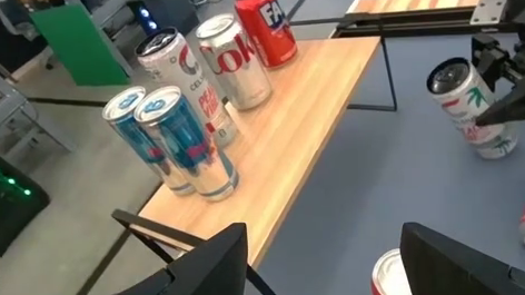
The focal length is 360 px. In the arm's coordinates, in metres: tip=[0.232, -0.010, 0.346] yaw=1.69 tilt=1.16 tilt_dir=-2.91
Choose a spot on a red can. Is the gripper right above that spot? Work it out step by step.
Red can: pixel (258, 9)
Spot straight below the gripper: below the image
Offset right in the image ≈ -0.065 m
Offset up in the image ≈ 0.390 m
Image right, in the arm's axes = (cos(yaw), sin(yaw)) = (cos(1.69), sin(1.69)) = (-0.119, 0.993)
Image up, in the arm's axes = (-sin(yaw), cos(yaw)) = (-0.993, -0.119)
Move = offset right · image right + offset up · image up = -0.065 · (-0.119, 0.993) + 0.390 · (-0.993, -0.119) = (-0.380, -0.111) m
New position = tip + move = (0.232, -0.010) + (-0.380, -0.111) = (-0.148, -0.121) m
Distance to move = √((-0.380)² + (-0.111)²) = 0.396 m
Lined up (within 0.02 m)? 0.396 ≥ 0.02, so no
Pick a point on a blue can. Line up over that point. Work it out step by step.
Blue can: pixel (165, 115)
Spot straight below the gripper: below the image
Offset right in the image ≈ -0.135 m
Offset up in the image ≈ 0.190 m
Image right, in the arm's axes = (cos(yaw), sin(yaw)) = (cos(1.69), sin(1.69)) = (-0.119, 0.993)
Image up, in the arm's axes = (-sin(yaw), cos(yaw)) = (-0.993, -0.119)
Move = offset right · image right + offset up · image up = -0.135 · (-0.119, 0.993) + 0.190 · (-0.993, -0.119) = (-0.173, -0.157) m
New position = tip + move = (0.232, -0.010) + (-0.173, -0.157) = (0.059, -0.167) m
Distance to move = √((-0.173)² + (-0.157)²) = 0.234 m
Lined up before the move (within 0.02 m)? 0.234 ≥ 0.02, so no
